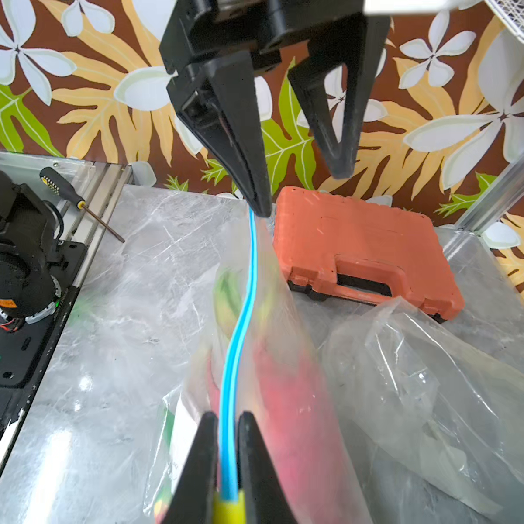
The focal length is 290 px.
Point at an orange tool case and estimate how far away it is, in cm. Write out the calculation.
Position in the image: (355, 249)
Edge pixels: (274, 236), (450, 270)
Span in the image = √((450 - 274)² + (270 - 236)²) = 179 px
Actual span ≈ 26.6 cm
Depth = focal length · actual span / span in the image = 290 · 26.6 / 179 = 43.1 cm
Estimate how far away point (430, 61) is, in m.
0.43
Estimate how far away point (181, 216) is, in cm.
52.4
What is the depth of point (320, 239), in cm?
44.7
